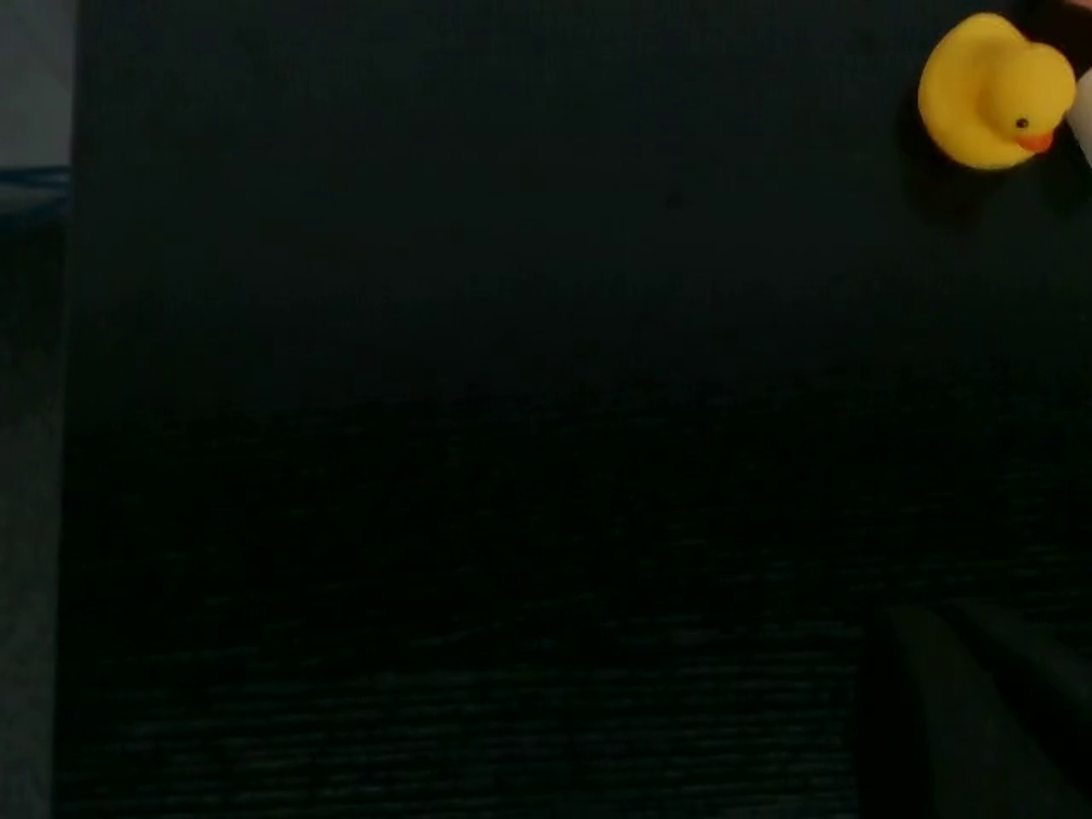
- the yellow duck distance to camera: 0.375 meters
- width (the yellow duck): 0.057 meters
